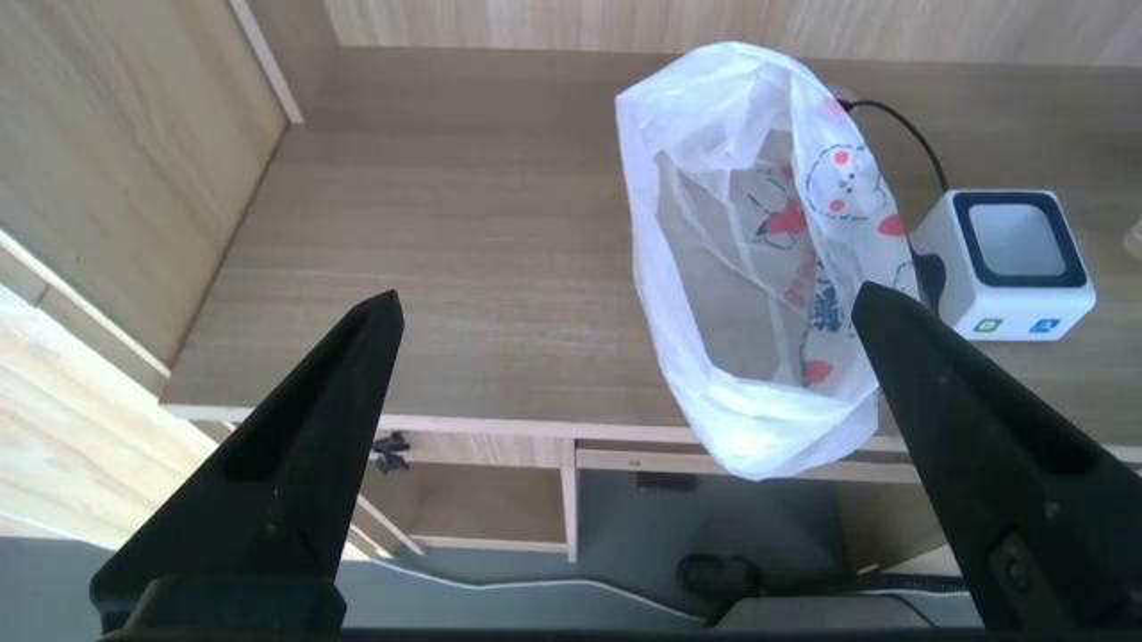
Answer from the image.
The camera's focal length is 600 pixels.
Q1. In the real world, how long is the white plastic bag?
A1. 336 millimetres

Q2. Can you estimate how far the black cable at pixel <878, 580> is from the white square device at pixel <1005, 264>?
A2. 789 millimetres

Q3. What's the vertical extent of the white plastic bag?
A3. 115 millimetres

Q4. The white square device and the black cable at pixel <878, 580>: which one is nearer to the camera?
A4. the white square device

